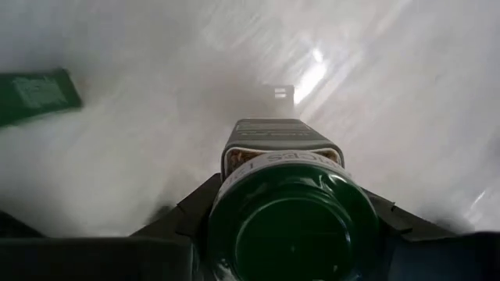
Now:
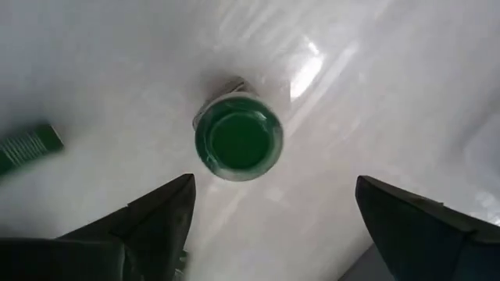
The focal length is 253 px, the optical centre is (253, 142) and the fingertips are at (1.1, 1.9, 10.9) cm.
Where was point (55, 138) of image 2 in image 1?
[73, 90]
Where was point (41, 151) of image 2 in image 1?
[59, 100]
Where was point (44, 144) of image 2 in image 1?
[63, 93]
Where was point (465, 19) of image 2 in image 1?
out of view
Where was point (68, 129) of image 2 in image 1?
[86, 82]
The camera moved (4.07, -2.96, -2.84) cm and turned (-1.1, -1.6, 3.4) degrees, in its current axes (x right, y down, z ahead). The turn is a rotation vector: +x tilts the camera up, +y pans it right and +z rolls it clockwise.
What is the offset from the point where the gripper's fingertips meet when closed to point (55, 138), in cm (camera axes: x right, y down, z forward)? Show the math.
Same point in image 1: (73, 90)
Lens distortion: small
Without the rotation = (73, 90) rotated by (1.1, 1.6, -3.4) degrees = (80, 96)
Parallax in y = 96 - 138 = -42 px
Pixels from centre = 96 - 142 = -46 px
Depth = (focal length * move down - pixels from centre * move ahead) / parallax = (253 * (-2.96) - (-46) * (-2.84)) / (-42) = (-748.88 - 130.64) / (-42) = -879.52 / (-42) = 20.9 cm
Right of the camera: about -16.5 cm
Down from the camera: about -0.3 cm
From the fingertips = (right, down, depth) - fingertips = (-16.5, -0.3, 20.9) - (1.1, 1.9, 10.9) = (-17.6, -2.2, 10.0) cm
Between the fingers? no
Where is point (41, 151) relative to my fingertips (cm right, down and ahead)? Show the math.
Same point in image 1: (59, 100)
Lens distortion: small
Without the rotation = (59, 100) rotated by (1.1, 1.6, -3.4) degrees = (67, 107)
Parallax in y = 107 - 151 = -44 px
Pixels from centre = 107 - 142 = -35 px
Depth = (focal length * move down - pixels from centre * move ahead) / parallax = (253 * (-2.96) - (-35) * (-2.84)) / (-44) = (-748.88 - 99.4) / (-44) = -848.28 / (-44) = 19.3 cm
Right of the camera: about -16.4 cm
Down from the camera: about 0.7 cm
From the fingertips = (right, down, depth) - fingertips = (-16.4, 0.7, 19.3) - (1.1, 1.9, 10.9) = (-17.5, -1.2, 8.4) cm
Between the fingers? no
